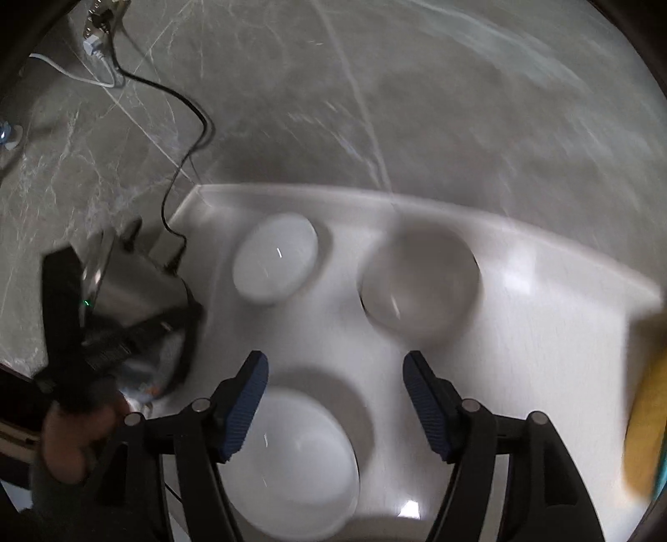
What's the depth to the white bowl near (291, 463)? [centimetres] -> 23.9 centimetres
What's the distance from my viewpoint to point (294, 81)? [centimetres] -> 18.7 centimetres
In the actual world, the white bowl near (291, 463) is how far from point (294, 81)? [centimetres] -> 40.3 centimetres
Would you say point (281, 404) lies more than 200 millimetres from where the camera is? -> yep
